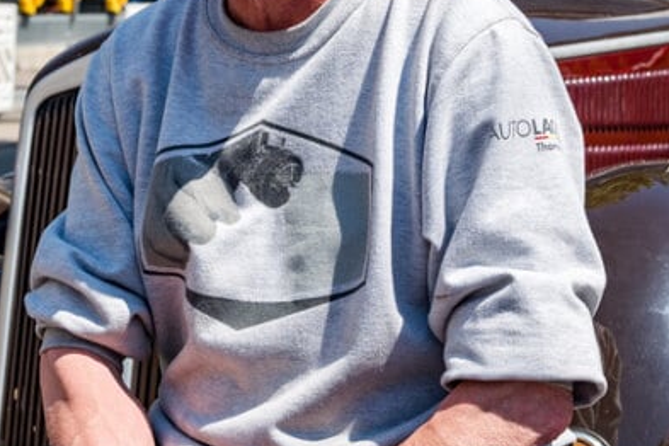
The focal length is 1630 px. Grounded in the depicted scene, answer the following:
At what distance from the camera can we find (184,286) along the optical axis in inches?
90.8

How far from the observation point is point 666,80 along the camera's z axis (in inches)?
143

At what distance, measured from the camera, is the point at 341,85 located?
2.24m

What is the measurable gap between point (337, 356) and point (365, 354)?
0.04 m

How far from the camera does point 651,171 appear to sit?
3.09 metres

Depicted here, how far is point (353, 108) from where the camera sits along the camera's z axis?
2.22 m

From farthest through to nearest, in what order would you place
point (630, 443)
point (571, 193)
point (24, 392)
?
point (24, 392)
point (630, 443)
point (571, 193)

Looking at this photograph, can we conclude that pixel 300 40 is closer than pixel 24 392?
Yes

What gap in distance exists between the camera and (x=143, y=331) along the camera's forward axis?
2.38 meters

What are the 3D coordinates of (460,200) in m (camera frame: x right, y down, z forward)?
(0.17, -0.03, 2.15)

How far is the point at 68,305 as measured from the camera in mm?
2345

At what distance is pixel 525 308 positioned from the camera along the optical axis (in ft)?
6.70

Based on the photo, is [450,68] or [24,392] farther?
[24,392]

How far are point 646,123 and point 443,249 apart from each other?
160 centimetres

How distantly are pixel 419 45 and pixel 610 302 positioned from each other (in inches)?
27.5

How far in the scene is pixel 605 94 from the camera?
3.49 m

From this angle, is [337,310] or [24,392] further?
[24,392]

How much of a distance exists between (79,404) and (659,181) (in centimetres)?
124

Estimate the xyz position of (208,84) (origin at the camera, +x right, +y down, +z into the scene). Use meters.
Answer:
(-0.18, -0.20, 2.32)

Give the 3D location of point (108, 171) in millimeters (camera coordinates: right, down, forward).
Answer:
(-333, -76, 2393)

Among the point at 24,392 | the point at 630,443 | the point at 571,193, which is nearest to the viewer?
the point at 571,193

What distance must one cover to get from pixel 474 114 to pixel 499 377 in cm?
36

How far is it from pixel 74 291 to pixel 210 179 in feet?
0.90
